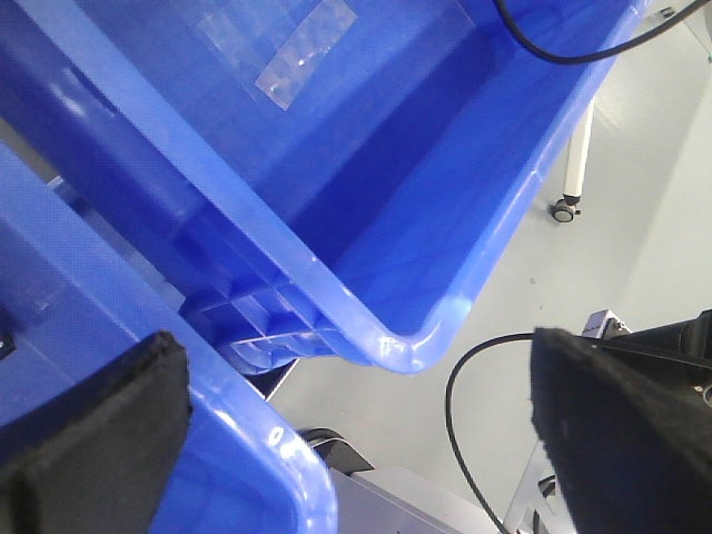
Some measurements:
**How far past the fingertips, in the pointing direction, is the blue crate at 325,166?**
Approximately 31.7 cm

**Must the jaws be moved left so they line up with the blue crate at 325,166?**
Yes

